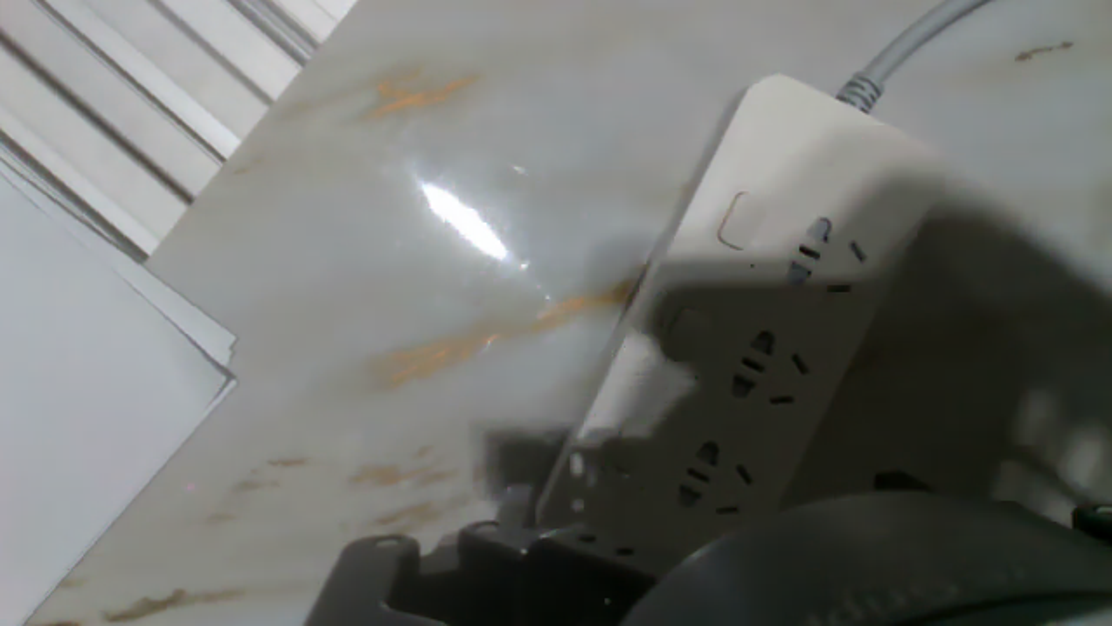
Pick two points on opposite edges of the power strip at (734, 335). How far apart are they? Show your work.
True span ≈ 7.4 cm
Edge pixels: (640, 287), (834, 387)
Span in pixels = √((834 − 640)² + (387 − 287)²) = 218 px
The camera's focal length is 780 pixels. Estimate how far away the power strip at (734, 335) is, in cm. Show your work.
Distance = focal length × true span / span in pixels = 780 × 7.4 / 218 = 26.5 cm
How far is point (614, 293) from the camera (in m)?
0.289
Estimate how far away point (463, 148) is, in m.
0.284
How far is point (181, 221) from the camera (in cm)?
28.3
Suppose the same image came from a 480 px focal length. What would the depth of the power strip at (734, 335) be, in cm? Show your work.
Distance = focal length × true span / span in pixels = 480 × 7.4 / 218 = 16.3 cm
